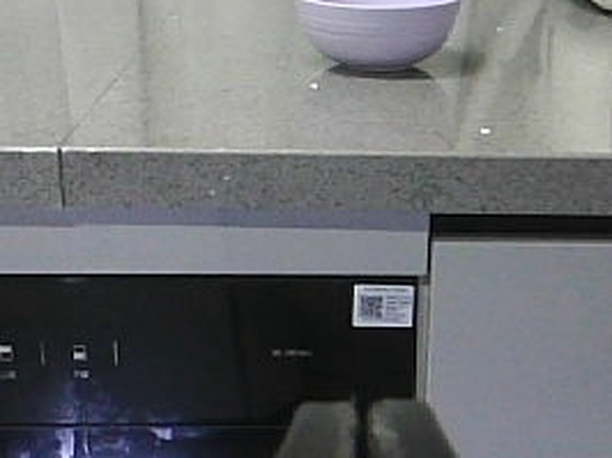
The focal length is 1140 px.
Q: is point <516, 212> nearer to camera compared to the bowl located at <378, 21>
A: Yes
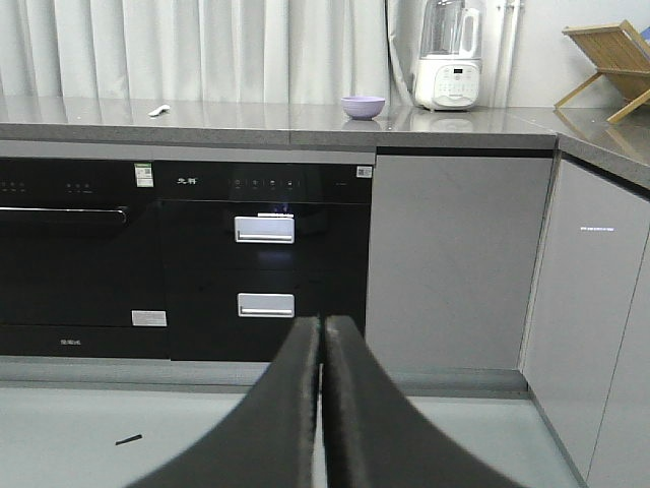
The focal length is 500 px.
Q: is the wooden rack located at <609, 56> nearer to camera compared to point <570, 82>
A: Yes
